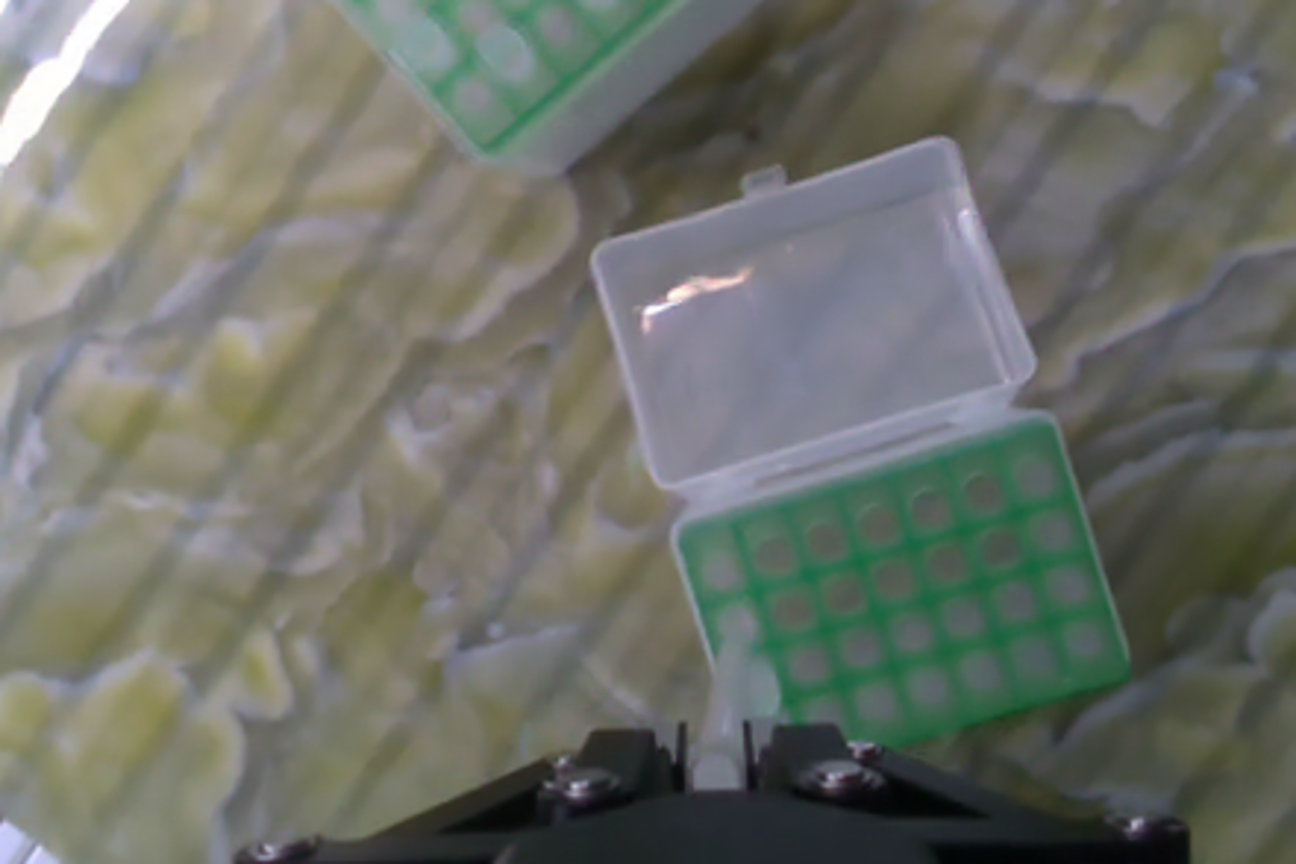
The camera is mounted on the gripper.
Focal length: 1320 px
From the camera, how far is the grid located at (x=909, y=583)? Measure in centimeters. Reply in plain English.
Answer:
The depth of the grid located at (x=909, y=583) is 40.5 cm.
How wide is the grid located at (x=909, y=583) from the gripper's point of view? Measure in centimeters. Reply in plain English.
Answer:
The width of the grid located at (x=909, y=583) is 10.7 cm.
